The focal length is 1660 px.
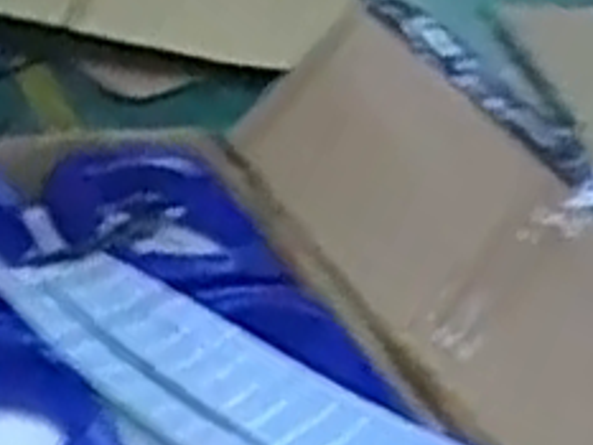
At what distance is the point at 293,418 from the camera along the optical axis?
114.5cm

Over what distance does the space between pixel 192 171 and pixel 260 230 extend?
7.7 cm

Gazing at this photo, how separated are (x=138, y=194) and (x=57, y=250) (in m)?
0.092

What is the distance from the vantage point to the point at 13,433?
111.4cm

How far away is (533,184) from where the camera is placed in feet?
4.288

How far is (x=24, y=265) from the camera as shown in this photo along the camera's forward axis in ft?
4.262

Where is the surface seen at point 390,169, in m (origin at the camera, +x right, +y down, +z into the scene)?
(0.078, -0.045, 1.389)

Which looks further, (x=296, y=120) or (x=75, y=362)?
(x=296, y=120)

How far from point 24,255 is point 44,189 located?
8.5 cm

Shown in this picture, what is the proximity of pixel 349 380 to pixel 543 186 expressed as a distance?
0.756 ft

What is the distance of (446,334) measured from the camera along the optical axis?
1357mm

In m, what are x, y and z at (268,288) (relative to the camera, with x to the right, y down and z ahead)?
(-0.022, 0.051, 1.290)

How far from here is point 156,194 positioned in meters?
1.379

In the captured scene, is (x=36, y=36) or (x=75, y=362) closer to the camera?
(x=75, y=362)

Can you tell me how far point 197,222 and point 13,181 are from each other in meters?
0.156

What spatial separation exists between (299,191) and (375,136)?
10.3cm

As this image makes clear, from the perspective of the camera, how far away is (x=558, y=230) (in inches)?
48.26

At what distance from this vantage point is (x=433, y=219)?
139.0 cm

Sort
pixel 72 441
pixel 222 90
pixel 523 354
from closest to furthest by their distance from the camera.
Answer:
1. pixel 72 441
2. pixel 523 354
3. pixel 222 90

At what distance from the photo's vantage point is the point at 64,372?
115.9 centimetres

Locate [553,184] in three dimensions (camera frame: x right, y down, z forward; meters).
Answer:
(0.193, -0.029, 1.268)

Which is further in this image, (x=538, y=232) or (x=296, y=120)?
(x=296, y=120)

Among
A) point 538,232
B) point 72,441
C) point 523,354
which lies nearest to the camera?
point 72,441
